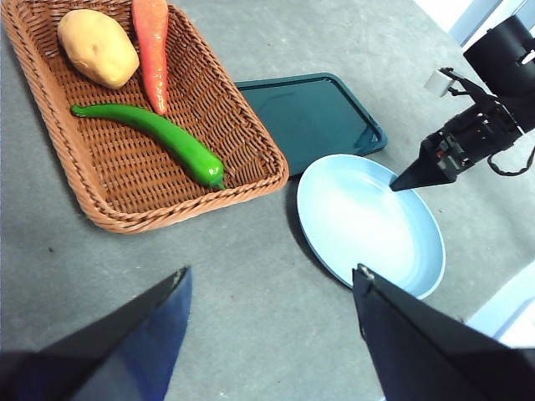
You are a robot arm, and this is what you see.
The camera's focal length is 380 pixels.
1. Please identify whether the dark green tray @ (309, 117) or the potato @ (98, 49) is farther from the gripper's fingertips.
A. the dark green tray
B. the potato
A
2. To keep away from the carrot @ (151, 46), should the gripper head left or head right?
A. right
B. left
A
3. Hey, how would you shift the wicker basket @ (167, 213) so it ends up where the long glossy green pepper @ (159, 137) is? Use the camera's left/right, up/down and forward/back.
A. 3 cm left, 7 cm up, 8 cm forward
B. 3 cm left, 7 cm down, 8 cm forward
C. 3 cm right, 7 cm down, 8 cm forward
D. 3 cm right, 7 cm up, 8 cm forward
A
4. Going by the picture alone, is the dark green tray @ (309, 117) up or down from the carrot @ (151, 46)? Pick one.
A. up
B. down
B
